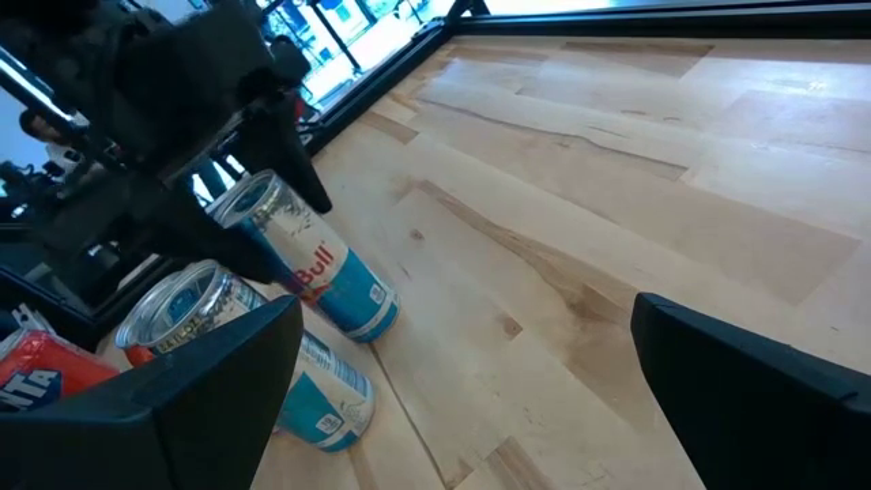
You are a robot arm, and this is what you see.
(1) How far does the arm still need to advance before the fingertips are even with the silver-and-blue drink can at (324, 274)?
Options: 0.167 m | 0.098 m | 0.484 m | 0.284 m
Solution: 0.167 m
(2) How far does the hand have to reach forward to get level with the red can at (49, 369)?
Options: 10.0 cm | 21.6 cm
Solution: 21.6 cm
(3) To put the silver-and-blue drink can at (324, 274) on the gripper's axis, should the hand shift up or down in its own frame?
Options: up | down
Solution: down
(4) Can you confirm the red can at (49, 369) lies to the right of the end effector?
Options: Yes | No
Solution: No
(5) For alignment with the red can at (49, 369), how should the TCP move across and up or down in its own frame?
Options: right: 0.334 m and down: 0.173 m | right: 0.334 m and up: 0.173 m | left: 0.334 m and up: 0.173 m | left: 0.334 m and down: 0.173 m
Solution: left: 0.334 m and down: 0.173 m
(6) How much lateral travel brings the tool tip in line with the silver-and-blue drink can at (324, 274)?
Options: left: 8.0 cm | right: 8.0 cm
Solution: left: 8.0 cm
